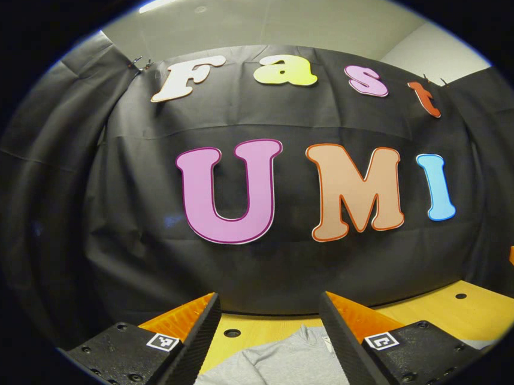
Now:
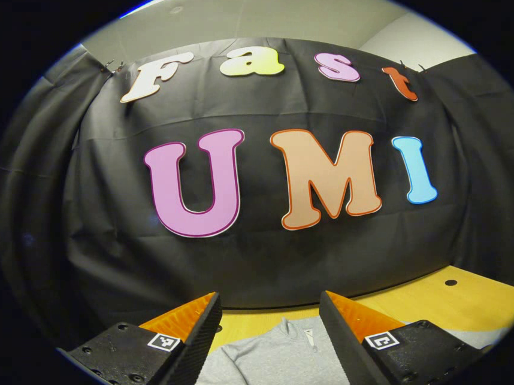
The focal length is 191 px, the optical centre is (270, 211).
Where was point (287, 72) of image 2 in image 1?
[319, 84]
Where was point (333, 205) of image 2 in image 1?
[361, 219]
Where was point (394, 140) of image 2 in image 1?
[419, 157]
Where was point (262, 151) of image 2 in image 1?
[297, 163]
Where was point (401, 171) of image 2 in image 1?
[423, 188]
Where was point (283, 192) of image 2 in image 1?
[315, 205]
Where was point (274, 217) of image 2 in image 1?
[304, 228]
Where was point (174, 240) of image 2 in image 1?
[203, 245]
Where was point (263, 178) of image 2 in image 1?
[296, 190]
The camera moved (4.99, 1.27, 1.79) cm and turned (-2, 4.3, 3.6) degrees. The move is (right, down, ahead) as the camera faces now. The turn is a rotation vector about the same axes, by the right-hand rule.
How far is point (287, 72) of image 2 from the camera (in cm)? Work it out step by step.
Same point in image 1: (319, 84)
Lens distortion: too large to triangulate
Estimated depth ≈ 52.8 cm
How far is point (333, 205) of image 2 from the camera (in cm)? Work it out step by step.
Same point in image 1: (361, 219)
Lens distortion: too large to triangulate
Estimated depth ≈ 52.7 cm
